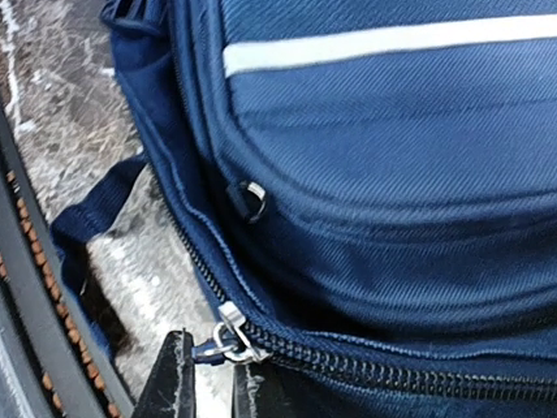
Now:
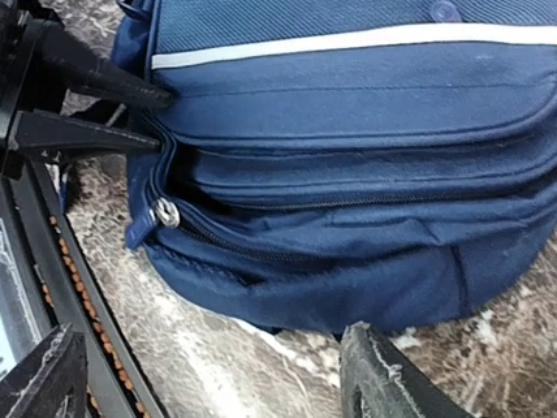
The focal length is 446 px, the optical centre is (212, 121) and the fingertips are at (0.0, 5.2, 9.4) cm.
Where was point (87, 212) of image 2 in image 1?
[53, 168]
